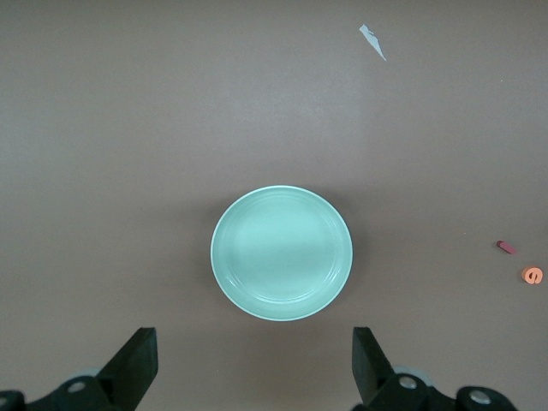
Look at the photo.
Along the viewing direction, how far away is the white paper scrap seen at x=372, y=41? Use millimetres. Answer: 436
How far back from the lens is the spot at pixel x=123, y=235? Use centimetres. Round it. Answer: 49
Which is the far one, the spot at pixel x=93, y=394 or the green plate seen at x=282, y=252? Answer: green plate seen at x=282, y=252
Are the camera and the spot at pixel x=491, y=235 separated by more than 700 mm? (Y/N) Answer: N
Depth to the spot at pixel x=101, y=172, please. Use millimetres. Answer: 471
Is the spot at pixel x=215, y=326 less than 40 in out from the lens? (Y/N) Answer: Y
